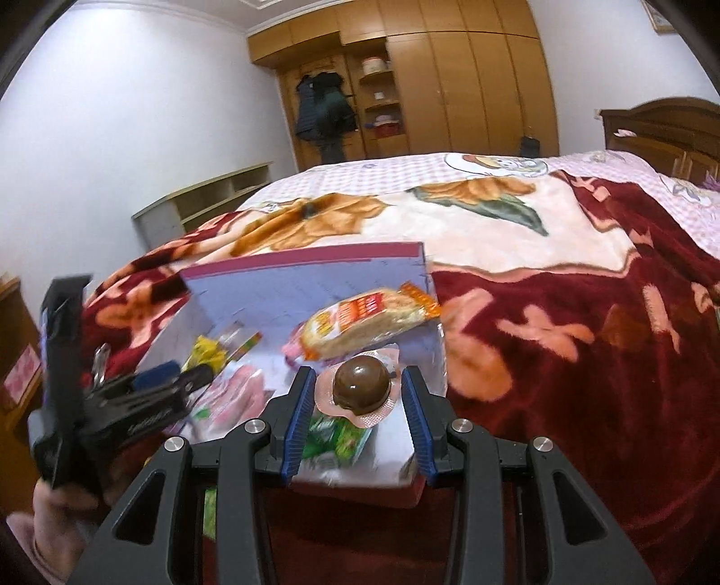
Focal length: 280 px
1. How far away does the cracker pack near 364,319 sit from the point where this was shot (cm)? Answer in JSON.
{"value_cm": 18.5}
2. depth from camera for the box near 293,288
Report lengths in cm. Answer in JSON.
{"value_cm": 25.9}
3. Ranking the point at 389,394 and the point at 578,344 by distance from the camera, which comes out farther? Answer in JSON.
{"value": "point at 578,344"}
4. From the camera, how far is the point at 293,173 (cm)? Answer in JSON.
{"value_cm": 311.3}
